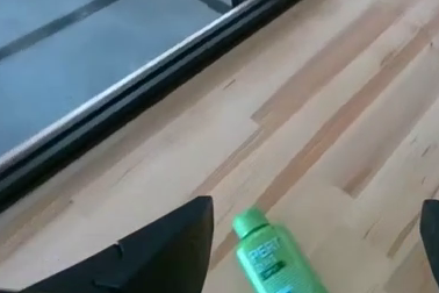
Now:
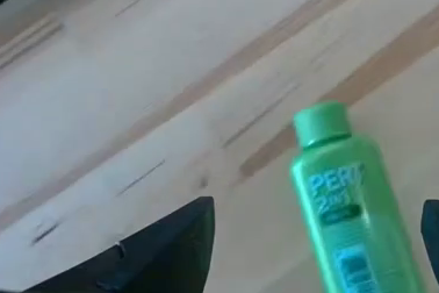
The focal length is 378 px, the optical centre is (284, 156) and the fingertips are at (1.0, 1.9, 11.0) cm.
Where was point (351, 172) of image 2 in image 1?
[273, 243]
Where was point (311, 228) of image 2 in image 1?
[255, 284]
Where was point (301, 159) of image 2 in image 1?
[241, 245]
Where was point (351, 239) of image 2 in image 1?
[282, 283]
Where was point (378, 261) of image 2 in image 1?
[301, 292]
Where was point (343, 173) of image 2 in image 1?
[268, 245]
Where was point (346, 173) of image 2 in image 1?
[270, 244]
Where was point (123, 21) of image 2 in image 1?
[115, 189]
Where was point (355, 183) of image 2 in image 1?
[277, 248]
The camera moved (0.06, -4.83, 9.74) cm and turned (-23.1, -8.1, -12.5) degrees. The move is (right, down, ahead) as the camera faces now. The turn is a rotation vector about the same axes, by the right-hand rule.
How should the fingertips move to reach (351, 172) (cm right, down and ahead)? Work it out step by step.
Same point in image 1: (273, 243)
Lens distortion: small
Corrected for the turn = (273, 243) rotated by (23.1, 8.1, 12.5) degrees = (325, 91)
Parallax in y = 91 - 172 = -81 px
Pixels from centre = 91 - 156 = -65 px
Depth = (focal length × move down - pixels from centre × move ahead) / parallax = (378 × (-4.83) - (-65) × 9.74) / (-81) = (-1825.74 - (-633.1)) / (-81) = -1192.64 / (-81) = 14.7 cm
Right of the camera = (x - centre x) × depth / focal length = (351 - 284) × 14.7 / 378 = 2.6 cm
Down from the camera = (y - centre y) × depth / focal length = (172 - 156) × 14.7 / 378 = 0.6 cm
From the fingertips = (right, down, depth) - fingertips = (2.6, 0.6, 14.7) - (1.0, 1.9, 11.0) = (1.6, -1.3, 3.7) cm
Would closing now pinch that exact spot? no
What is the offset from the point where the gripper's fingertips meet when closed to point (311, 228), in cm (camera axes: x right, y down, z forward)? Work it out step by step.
Same point in image 1: (255, 284)
Lens distortion: small
Corrected for the turn = (255, 284) rotated by (23.1, 8.1, 12.5) degrees = (300, 125)
Parallax in y = 125 - 228 = -103 px
Pixels from centre = 125 - 156 = -31 px
Depth = (focal length × move down - pixels from centre × move ahead) / parallax = (378 × (-4.83) - (-31) × 9.74) / (-103) = (-1825.74 - (-301.94)) / (-103) = -1523.8 / (-103) = 14.8 cm
Right of the camera = (x - centre x) × depth / focal length = (311 - 284) × 14.8 / 378 = 1.1 cm
Down from the camera = (y - centre y) × depth / focal length = (228 - 156) × 14.8 / 378 = 2.8 cm
From the fingertips = (right, down, depth) - fingertips = (1.1, 2.8, 14.8) - (1.0, 1.9, 11.0) = (0.1, 0.9, 3.8) cm
Would closing now pinch that exact spot? no
